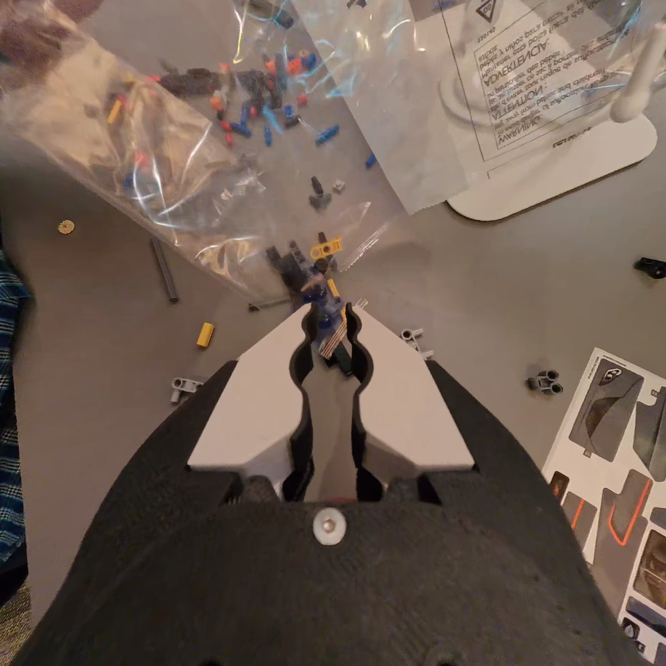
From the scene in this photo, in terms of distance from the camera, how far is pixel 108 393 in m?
0.198

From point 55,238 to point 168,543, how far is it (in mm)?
312

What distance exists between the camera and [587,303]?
185mm

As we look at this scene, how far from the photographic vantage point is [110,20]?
0.326 m

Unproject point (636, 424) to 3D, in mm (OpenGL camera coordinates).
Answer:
(176, -53, -162)

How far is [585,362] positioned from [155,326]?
0.294 metres

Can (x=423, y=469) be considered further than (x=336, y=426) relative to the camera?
No

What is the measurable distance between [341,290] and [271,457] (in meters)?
0.153

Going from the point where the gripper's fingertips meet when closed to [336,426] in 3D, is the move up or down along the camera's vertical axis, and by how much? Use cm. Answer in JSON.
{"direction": "down", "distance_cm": 7.4}

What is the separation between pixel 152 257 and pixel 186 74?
0.689 ft

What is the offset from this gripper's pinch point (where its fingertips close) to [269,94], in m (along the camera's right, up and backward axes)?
(-0.062, 0.215, -0.116)

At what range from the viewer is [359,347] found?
102mm

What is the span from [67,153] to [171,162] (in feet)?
0.214

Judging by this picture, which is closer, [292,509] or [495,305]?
[292,509]

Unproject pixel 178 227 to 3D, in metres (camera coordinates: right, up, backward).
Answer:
(-0.128, 0.087, -0.231)

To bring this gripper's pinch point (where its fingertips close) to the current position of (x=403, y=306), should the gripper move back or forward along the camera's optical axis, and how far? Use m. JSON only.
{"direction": "forward", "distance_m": 0.045}

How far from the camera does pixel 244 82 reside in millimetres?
275

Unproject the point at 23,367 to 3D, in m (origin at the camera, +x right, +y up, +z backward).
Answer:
(-0.232, -0.026, -0.209)

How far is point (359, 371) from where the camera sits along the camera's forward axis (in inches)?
4.20

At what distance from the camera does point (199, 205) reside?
0.235 metres

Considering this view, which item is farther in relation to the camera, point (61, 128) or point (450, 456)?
point (61, 128)

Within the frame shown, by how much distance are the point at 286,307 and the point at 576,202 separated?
22.8 cm

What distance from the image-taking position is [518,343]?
182mm

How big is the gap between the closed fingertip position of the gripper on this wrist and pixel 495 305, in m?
0.117

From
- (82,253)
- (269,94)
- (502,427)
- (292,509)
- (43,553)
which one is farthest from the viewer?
(269,94)

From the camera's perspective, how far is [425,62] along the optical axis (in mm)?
128

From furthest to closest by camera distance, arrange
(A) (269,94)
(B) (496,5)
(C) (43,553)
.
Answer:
(A) (269,94), (C) (43,553), (B) (496,5)
